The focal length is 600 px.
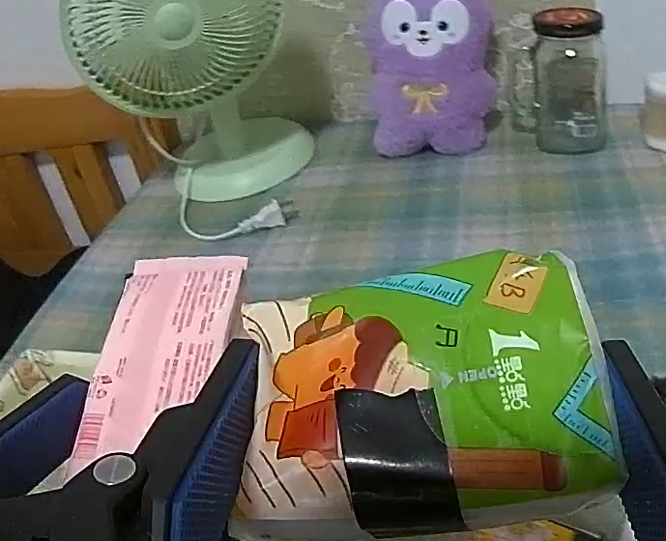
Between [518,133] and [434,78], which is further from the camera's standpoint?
[518,133]

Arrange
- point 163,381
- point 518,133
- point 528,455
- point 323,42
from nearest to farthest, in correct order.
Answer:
point 528,455 < point 163,381 < point 518,133 < point 323,42

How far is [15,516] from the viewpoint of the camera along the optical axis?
7.6 cm

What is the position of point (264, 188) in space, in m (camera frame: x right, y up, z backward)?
(-0.074, 0.085, -0.629)

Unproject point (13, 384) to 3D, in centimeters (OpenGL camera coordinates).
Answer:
(-19.0, -7.1, -31.1)

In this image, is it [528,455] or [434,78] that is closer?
[528,455]

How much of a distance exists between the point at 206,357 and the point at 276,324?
3.4 cm

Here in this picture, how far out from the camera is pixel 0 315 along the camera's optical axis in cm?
85.7

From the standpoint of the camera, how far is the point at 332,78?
701 millimetres

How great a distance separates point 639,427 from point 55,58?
2.878ft

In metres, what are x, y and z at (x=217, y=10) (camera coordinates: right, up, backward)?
(-0.108, 0.225, -0.485)

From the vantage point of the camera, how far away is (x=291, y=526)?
100mm

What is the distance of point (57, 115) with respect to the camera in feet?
2.608

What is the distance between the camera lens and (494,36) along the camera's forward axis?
619 mm

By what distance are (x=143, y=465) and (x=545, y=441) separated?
64 mm

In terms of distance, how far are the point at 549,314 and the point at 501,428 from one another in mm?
24

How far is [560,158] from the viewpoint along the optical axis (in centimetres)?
55.8

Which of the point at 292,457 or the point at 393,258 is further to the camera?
the point at 393,258

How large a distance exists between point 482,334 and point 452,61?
0.512 meters

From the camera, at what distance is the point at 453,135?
23.32 inches

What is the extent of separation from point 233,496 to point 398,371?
37 mm

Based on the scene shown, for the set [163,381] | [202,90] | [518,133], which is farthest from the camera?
[518,133]

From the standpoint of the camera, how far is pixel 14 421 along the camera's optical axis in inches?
4.86
